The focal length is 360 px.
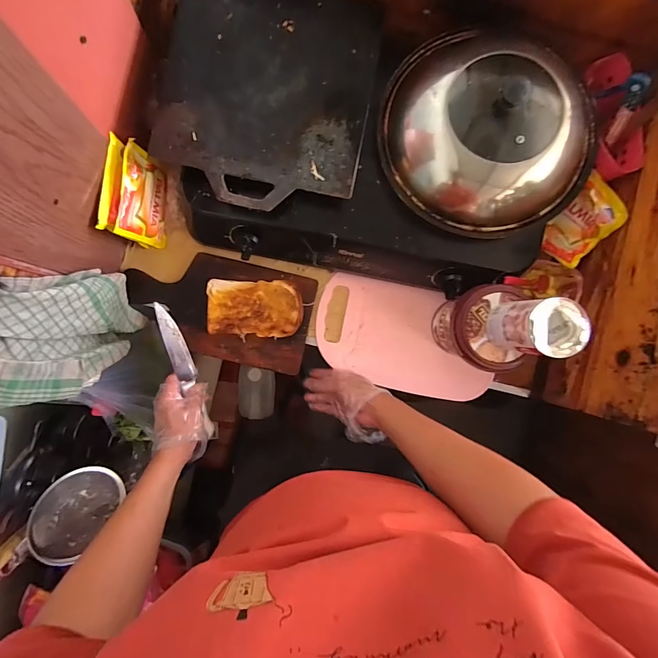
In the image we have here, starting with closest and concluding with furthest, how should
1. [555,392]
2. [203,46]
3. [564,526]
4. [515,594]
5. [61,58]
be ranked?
[515,594] < [564,526] < [61,58] < [203,46] < [555,392]

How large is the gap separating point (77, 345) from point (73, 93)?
338 millimetres

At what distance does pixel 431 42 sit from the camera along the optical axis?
0.565m

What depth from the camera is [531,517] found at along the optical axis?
353 millimetres

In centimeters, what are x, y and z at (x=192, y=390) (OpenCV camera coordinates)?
(-22.9, 10.0, 58.9)

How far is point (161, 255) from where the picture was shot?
626 millimetres

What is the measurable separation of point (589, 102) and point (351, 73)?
0.371 m

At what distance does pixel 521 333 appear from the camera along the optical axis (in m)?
0.483

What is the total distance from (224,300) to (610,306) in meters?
0.604

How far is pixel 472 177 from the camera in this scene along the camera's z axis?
596 mm

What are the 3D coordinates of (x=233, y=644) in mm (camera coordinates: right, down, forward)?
(-55, 177, 208)

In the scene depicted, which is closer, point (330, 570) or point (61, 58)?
point (330, 570)

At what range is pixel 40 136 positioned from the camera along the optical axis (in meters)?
0.364

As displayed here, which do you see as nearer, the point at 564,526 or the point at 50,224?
the point at 564,526

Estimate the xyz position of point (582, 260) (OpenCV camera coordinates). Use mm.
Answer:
(432, -120, 663)

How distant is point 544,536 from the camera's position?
333 millimetres

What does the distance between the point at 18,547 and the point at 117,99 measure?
0.704 meters

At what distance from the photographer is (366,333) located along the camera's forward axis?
2.242ft

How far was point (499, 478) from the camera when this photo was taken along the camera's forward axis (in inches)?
16.22

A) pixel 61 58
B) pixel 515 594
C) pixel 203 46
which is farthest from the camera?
pixel 203 46

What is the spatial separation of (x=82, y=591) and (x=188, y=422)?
0.214 metres

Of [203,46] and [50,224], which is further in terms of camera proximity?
[203,46]

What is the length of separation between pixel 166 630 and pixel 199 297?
1.556 feet
